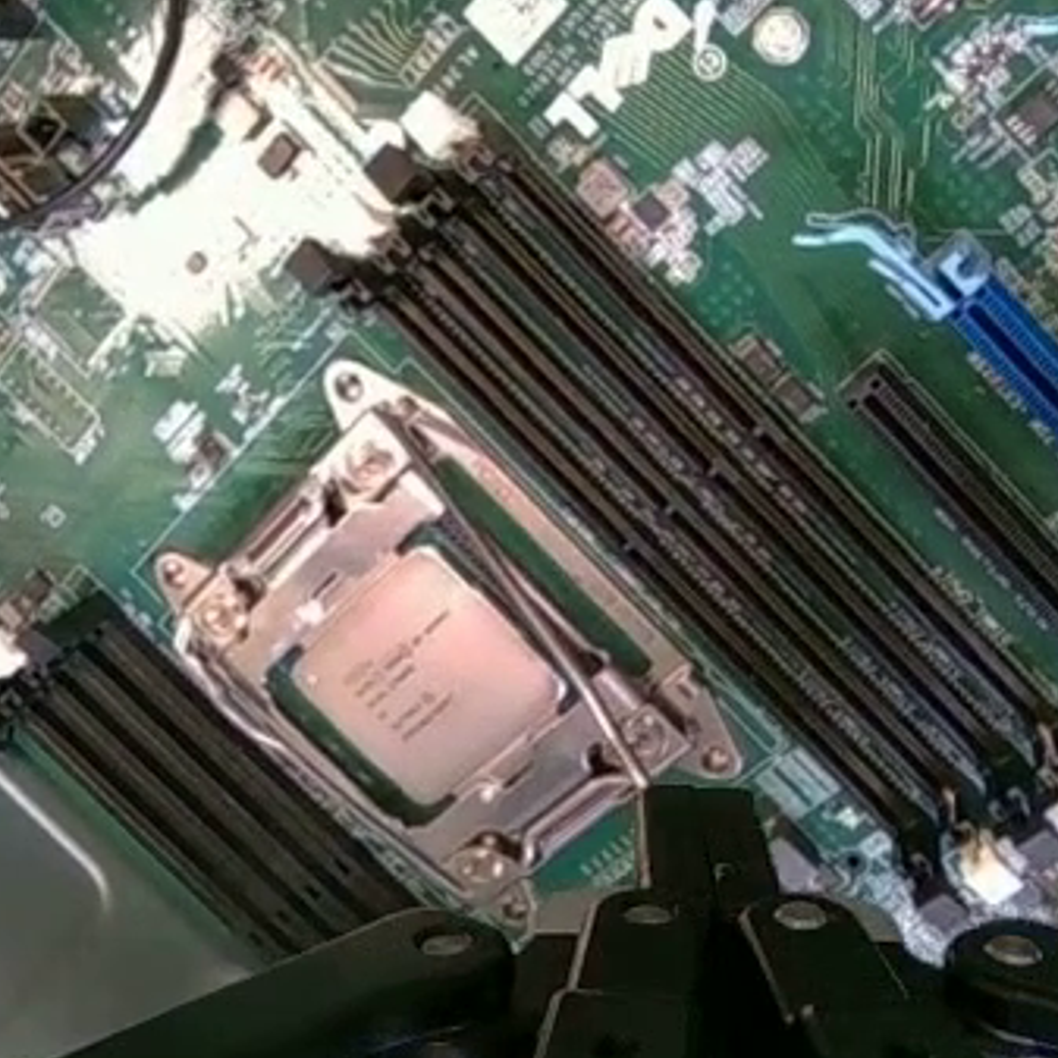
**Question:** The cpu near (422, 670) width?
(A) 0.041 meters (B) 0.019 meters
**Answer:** A

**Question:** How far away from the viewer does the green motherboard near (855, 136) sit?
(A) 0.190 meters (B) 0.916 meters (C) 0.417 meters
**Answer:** A

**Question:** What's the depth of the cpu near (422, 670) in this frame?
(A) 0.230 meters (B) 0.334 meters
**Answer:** A

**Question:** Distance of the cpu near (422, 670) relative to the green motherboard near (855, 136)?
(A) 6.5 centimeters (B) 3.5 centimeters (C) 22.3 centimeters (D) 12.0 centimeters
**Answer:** D

